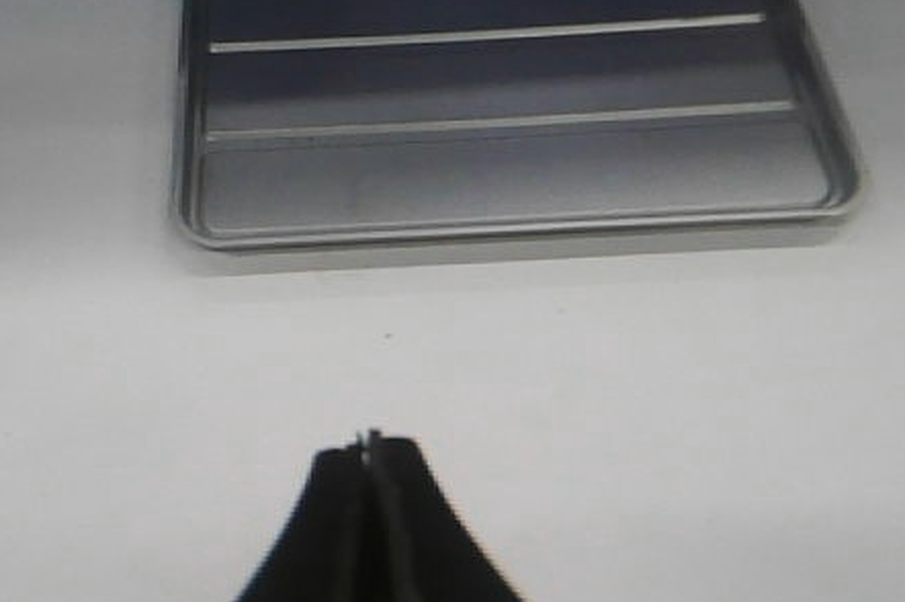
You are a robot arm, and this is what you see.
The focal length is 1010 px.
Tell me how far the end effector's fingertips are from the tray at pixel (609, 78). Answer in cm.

29

